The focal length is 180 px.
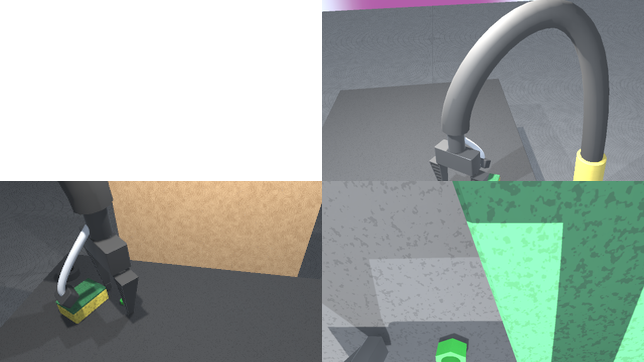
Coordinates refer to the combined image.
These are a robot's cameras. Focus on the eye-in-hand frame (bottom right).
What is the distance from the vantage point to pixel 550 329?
4.5cm

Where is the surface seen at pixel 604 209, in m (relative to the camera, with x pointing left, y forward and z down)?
(-0.019, 0.029, -0.010)

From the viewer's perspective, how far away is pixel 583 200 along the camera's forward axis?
0.093 feet

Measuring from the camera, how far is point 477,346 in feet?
0.353

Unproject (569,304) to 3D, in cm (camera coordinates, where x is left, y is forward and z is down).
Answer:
(-1.9, 4.1, 0.7)

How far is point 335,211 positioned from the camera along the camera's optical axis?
64 mm

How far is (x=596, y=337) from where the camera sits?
47 millimetres

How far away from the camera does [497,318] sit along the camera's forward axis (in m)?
0.094

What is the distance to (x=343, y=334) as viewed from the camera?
3.97 inches

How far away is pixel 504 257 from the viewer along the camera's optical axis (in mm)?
34

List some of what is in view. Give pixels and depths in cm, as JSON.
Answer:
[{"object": "nut", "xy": [451, 350], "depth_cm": 9.7}, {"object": "sponge", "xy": [563, 265], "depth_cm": 3.5}]
